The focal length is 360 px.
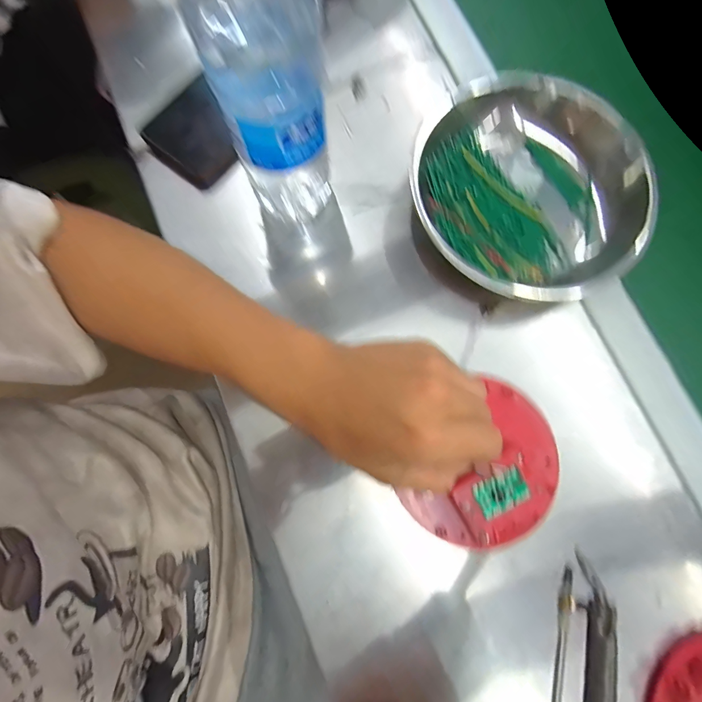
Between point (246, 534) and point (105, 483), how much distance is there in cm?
14.1

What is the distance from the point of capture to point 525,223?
0.993 feet

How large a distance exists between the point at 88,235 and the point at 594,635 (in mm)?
374

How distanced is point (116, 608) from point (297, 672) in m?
0.252

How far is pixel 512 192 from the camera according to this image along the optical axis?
1.004ft

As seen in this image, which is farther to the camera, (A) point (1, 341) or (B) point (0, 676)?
(A) point (1, 341)

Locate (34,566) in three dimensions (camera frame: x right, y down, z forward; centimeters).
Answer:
(-16.7, 11.4, 18.8)

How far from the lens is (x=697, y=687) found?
0.756ft

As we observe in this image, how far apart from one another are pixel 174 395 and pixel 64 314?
6.67 inches

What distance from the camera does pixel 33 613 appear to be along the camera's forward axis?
0.179 metres

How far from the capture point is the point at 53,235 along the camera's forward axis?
23.3 centimetres

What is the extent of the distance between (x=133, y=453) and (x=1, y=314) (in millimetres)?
161

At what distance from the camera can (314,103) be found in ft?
0.659

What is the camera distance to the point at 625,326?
0.288 meters

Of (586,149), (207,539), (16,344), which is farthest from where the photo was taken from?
(207,539)

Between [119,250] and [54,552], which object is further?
[119,250]

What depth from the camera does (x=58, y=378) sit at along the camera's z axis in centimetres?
24.0

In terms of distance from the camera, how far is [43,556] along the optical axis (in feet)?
0.640

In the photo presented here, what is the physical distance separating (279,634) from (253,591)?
2.50 inches

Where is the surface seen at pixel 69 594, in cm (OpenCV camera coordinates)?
(-15.6, 13.5, 19.7)

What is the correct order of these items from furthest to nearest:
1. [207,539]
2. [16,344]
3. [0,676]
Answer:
1. [207,539]
2. [16,344]
3. [0,676]

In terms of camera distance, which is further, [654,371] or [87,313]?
[654,371]

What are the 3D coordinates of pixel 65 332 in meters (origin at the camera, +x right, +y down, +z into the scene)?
(-0.196, -0.013, 0.245)
